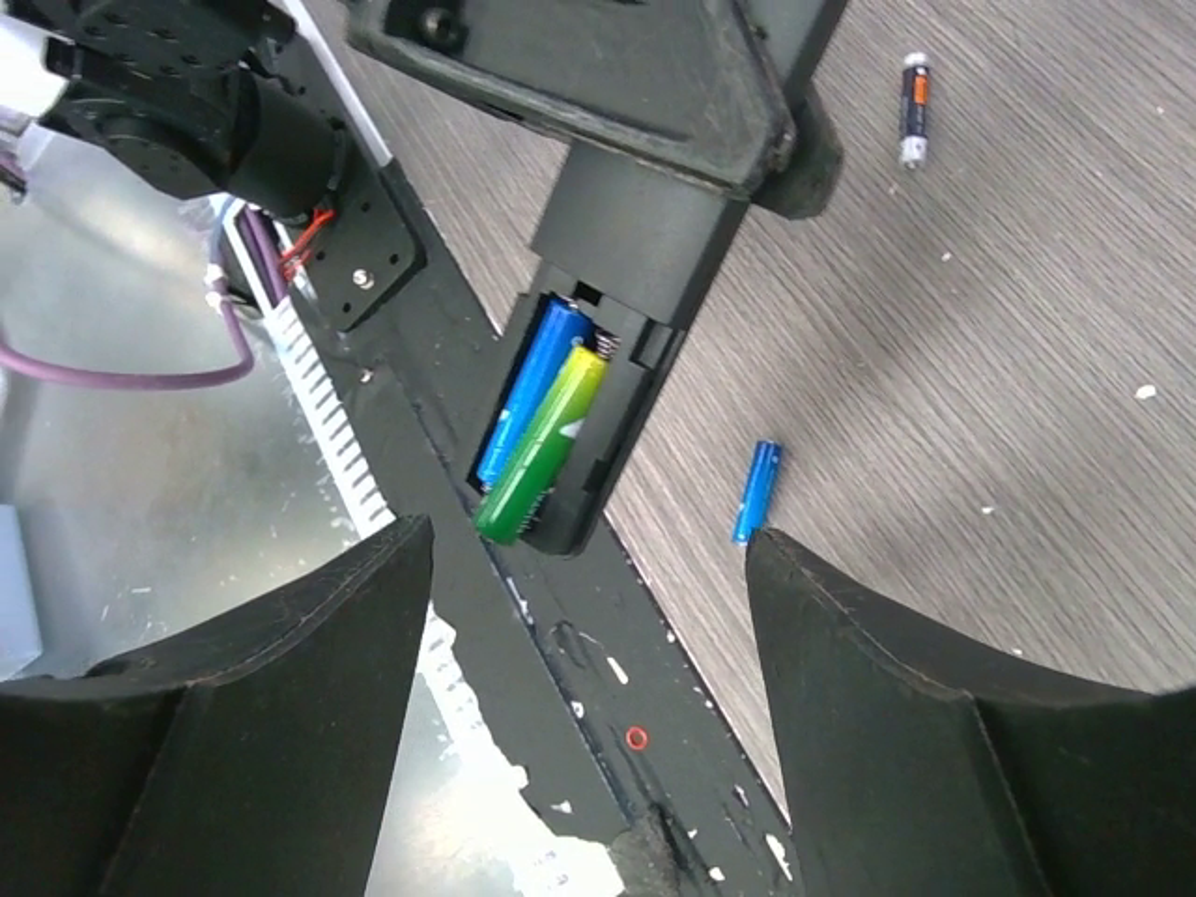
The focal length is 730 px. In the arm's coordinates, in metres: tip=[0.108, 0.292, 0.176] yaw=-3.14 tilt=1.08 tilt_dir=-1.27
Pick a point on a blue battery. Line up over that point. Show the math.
Blue battery: at (567, 327)
Spot straight below the gripper: (587, 536)
Error right in the image: about 0.000 m
Error up in the image: about 0.040 m
Image right, in the arm's axes = (cos(yaw), sin(yaw)) = (cos(-3.14), sin(-3.14)) = (-1.000, -0.002)
Image up, in the arm's axes = (-sin(yaw), cos(yaw)) = (0.002, -1.000)
Move = error right * image right + error up * image up = 0.000 * (-1.000, -0.002) + 0.040 * (0.002, -1.000) = (0.000, -0.040) m
Goal = tip + move = (0.108, 0.292) + (0.000, -0.040) = (0.108, 0.252) m
Distance to move = sqrt(0.000^2 + (-0.040)^2) = 0.040 m
Lined up to begin with (within 0.02 m)? 0.040 >= 0.02, so no
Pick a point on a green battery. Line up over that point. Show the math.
Green battery: at (509, 505)
Spot straight below the gripper: (587, 536)
Error right in the image: about -0.013 m
Error up in the image: about 0.005 m
Image right, in the arm's axes = (cos(yaw), sin(yaw)) = (cos(-3.14), sin(-3.14)) = (-1.000, -0.002)
Image up, in the arm's axes = (-sin(yaw), cos(yaw)) = (0.002, -1.000)
Move = error right * image right + error up * image up = -0.013 * (-1.000, -0.002) + 0.005 * (0.002, -1.000) = (0.013, -0.005) m
Goal = tip + move = (0.108, 0.292) + (0.013, -0.005) = (0.121, 0.287) m
Distance to move = sqrt(0.013^2 + (-0.005)^2) = 0.014 m
Lined up to begin with (within 0.02 m)? 0.014 < 0.02, so yes
